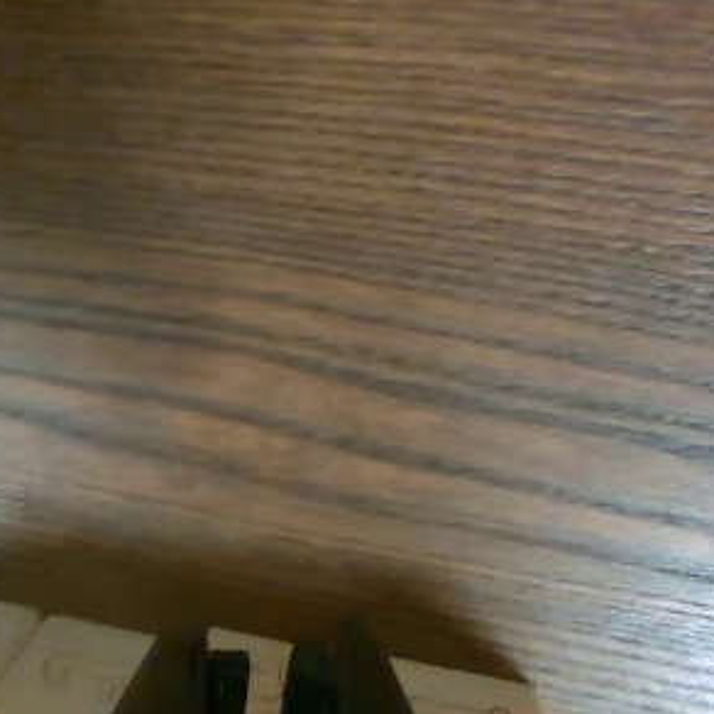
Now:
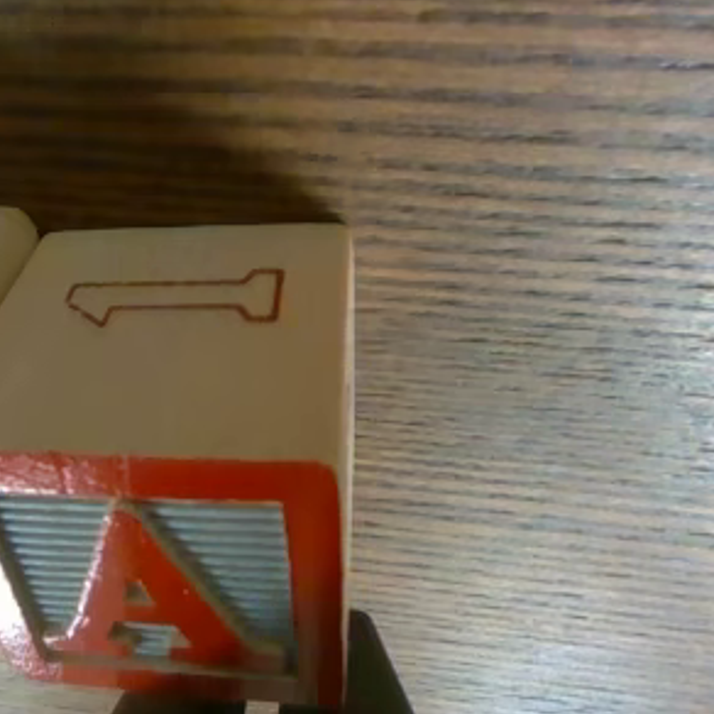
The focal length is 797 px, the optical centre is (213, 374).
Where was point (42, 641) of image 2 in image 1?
out of view
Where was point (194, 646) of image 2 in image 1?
out of view
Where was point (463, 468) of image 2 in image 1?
out of view
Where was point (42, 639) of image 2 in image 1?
out of view
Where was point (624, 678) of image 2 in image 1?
out of view
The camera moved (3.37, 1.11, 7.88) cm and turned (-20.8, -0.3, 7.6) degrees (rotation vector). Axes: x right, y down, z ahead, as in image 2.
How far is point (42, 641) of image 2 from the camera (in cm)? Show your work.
In image 1: out of view, so can't triangulate
Depth: about 6.8 cm
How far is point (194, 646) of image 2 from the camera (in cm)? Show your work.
In image 1: out of view, so can't triangulate
Depth: about 6.5 cm
